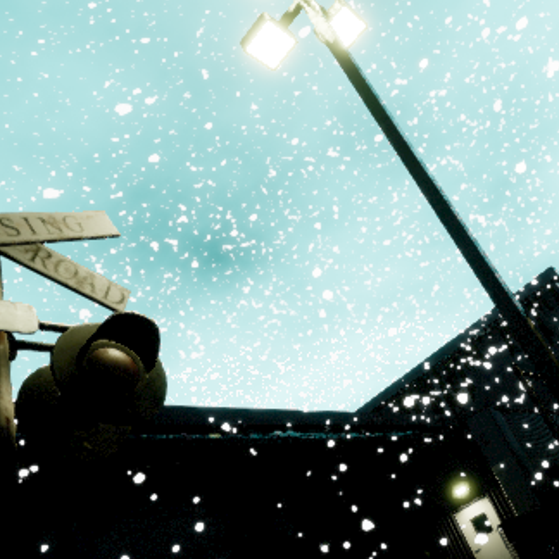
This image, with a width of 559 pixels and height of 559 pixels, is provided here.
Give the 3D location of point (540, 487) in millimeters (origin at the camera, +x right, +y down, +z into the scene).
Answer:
(9047, 7159, 17788)

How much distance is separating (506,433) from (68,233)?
60.1 feet

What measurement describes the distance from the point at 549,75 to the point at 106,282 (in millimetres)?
6800

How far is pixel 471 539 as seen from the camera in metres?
18.7

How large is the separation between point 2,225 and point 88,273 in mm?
627

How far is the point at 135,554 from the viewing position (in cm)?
1697

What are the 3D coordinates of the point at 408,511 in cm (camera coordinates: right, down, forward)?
(511, 906, 2075)

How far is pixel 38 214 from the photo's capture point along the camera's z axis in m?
4.29

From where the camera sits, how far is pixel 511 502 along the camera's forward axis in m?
17.7

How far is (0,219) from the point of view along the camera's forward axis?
4.03 meters

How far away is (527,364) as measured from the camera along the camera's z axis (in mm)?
34162

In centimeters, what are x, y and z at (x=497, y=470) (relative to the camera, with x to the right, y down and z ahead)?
(771, 669, 1831)

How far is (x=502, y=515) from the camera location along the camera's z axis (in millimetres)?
18064

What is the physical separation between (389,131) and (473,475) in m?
16.2

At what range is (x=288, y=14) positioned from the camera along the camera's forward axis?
29.3ft

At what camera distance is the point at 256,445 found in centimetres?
2064
